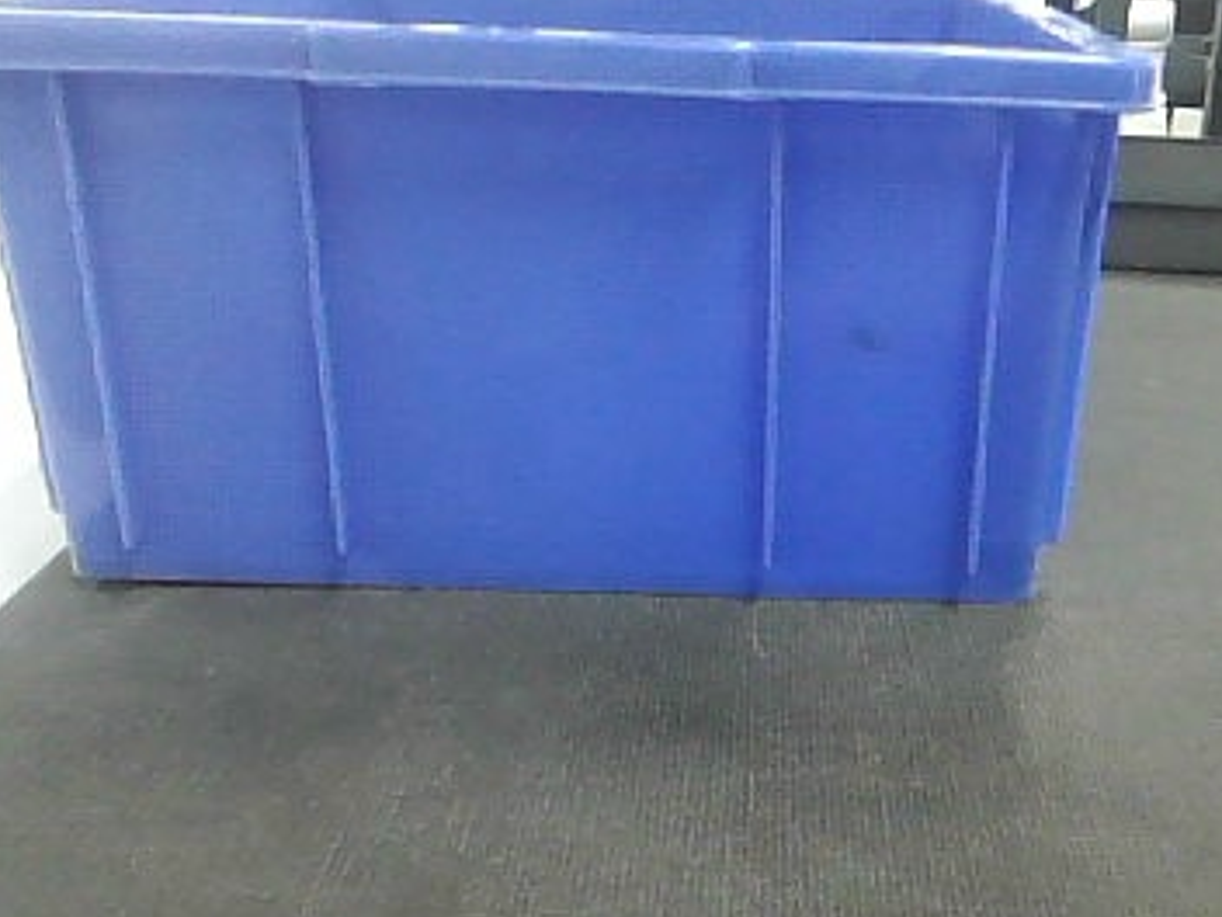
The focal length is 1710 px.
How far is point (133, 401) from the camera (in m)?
0.522
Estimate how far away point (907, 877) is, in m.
0.401
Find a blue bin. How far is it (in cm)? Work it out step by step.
Pixel: (428, 272)
Endpoints: (9, 262), (1092, 289)
Span in pixels = √((1092 − 9)² + (289 − 262)²) = 1083 px
Real span ≈ 31.9 cm
Depth = focal length × real span / span in pixels = 1710 × 31.9 / 1083 = 50.4 cm
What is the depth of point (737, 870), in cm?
40.2
